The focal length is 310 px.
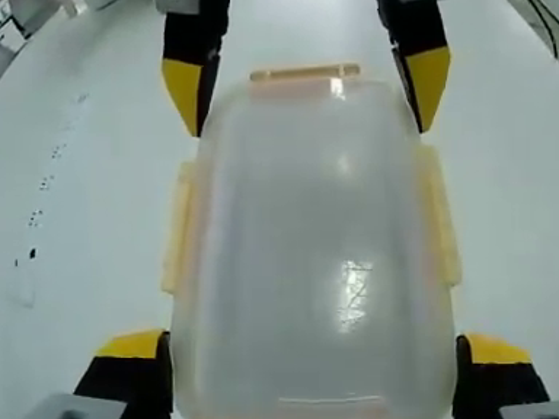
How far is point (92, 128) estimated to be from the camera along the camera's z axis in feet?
0.959

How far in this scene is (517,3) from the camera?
1449 mm

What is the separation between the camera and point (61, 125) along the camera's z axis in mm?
317

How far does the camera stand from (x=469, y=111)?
210 millimetres

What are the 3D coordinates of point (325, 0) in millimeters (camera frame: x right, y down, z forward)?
(51, -263, 322)

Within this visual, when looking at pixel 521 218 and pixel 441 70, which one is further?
pixel 521 218

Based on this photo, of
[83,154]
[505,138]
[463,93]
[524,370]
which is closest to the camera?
[524,370]

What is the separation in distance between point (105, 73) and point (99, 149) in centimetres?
15.5

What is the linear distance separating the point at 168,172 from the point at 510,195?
262mm

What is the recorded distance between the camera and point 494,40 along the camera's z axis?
24.7cm

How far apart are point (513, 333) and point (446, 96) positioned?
0.194 metres

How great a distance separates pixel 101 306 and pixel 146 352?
147 mm

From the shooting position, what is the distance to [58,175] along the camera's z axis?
0.899 ft

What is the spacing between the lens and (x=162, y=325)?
184 mm

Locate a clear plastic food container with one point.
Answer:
[313, 256]

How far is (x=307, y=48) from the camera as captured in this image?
0.276m

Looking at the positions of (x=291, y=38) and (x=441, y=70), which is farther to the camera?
(x=291, y=38)

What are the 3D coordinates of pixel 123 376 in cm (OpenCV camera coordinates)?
(-4.7, 4.9, 7.3)

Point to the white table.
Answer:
(44,198)
